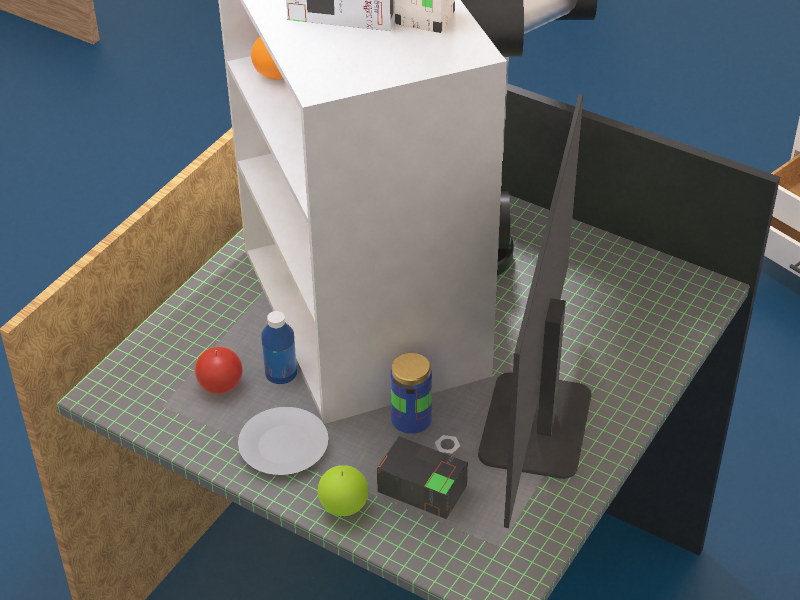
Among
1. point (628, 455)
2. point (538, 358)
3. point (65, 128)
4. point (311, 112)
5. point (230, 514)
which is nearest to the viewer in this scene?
point (311, 112)

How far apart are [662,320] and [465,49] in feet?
2.575

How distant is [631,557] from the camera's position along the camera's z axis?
3.442 meters

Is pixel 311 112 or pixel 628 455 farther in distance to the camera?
pixel 628 455

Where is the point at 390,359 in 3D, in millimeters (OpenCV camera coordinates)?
(-16, 102, 2578)

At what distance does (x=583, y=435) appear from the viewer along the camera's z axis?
2589 millimetres

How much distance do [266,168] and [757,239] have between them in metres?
0.917

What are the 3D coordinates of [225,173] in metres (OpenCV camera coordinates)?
(-0.348, -0.252, 3.011)

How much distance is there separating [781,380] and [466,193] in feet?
5.684

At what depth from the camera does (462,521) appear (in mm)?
2467

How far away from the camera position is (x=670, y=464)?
3308mm

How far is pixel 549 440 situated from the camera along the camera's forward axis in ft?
8.464

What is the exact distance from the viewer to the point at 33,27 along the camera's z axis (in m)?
5.057

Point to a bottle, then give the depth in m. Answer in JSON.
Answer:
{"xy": [279, 349], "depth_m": 2.636}

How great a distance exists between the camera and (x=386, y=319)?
8.235ft

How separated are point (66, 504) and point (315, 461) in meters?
0.661

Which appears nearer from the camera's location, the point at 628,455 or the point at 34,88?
the point at 628,455

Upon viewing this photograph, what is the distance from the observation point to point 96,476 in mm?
3005

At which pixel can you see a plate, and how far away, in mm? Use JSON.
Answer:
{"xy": [283, 440], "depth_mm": 2594}
